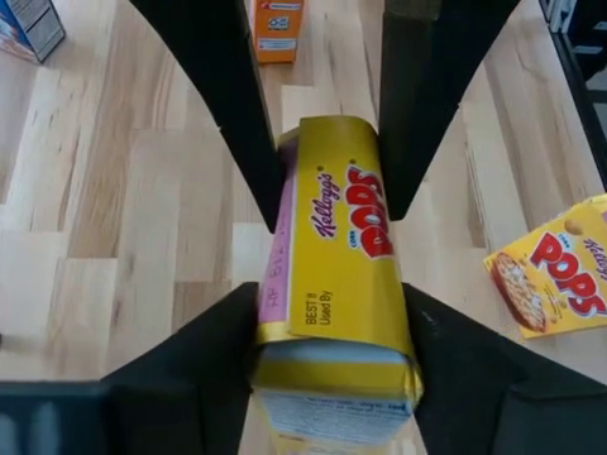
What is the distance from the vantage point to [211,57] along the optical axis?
81 millimetres

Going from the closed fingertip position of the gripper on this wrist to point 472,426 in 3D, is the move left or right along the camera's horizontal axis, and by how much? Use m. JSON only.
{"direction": "right", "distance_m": 0.021}

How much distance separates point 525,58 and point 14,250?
0.54 meters

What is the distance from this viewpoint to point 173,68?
15.26 inches

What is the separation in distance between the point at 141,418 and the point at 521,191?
0.42 meters

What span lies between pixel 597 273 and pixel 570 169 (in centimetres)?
19.5

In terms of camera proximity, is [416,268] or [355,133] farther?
[416,268]

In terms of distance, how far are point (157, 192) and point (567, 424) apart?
33.3cm

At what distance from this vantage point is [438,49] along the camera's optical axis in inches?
3.37

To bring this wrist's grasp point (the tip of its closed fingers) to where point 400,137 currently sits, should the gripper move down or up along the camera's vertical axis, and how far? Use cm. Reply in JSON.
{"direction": "up", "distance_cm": 4.2}

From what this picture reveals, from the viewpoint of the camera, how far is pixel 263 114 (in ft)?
0.30

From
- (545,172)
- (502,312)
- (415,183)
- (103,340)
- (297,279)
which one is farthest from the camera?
(545,172)

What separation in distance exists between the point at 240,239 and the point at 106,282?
10.7 cm

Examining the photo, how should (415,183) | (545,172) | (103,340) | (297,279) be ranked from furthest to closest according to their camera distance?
(545,172), (103,340), (415,183), (297,279)

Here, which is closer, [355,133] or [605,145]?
[355,133]

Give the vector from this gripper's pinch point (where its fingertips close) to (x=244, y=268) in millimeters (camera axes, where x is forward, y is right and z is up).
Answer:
(217, -54, -13)

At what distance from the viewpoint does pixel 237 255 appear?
33.0cm

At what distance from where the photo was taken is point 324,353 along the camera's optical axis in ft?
0.27

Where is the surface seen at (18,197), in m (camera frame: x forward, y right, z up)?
(0.319, -0.229, 0.024)

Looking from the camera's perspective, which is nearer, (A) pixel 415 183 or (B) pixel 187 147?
(A) pixel 415 183

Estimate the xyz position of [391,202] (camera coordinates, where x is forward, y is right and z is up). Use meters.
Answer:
(0.113, 0.024, 0.007)

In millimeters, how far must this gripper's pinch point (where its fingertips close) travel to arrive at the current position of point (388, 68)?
64

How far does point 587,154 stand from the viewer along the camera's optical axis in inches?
16.75

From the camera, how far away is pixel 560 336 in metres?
0.34

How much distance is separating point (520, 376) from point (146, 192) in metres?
0.33

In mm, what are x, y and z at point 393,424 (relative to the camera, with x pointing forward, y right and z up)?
(93, 20, -45)

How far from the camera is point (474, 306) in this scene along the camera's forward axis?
1.130 ft
